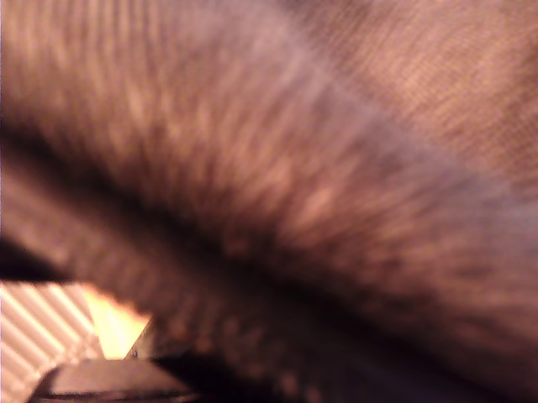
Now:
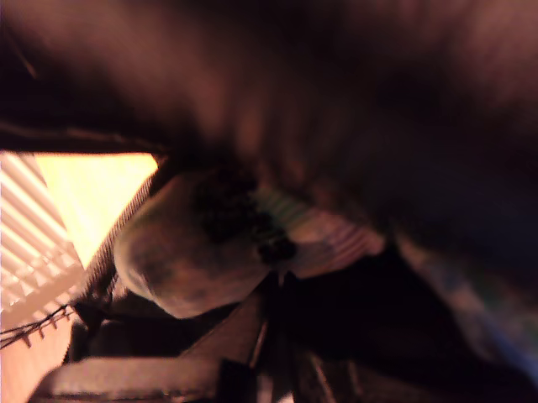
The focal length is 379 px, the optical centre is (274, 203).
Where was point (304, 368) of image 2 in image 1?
on the gripper
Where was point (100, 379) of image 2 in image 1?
on the gripper
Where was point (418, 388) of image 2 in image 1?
on the gripper
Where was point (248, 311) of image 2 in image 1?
on the gripper
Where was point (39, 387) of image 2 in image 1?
on the gripper
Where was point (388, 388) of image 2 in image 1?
on the gripper
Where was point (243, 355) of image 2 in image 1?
on the gripper
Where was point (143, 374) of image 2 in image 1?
on the gripper
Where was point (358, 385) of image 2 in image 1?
on the gripper
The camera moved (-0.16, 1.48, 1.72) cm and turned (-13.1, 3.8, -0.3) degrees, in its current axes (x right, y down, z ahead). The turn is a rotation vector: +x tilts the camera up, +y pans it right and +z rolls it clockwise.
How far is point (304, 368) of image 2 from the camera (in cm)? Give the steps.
Match in image 1: it moves with the camera, so can't triangulate
Depth by eye ≈ 9.0 cm
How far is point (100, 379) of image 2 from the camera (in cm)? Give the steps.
Match in image 1: it moves with the camera, so can't triangulate
Depth by eye ≈ 5.3 cm
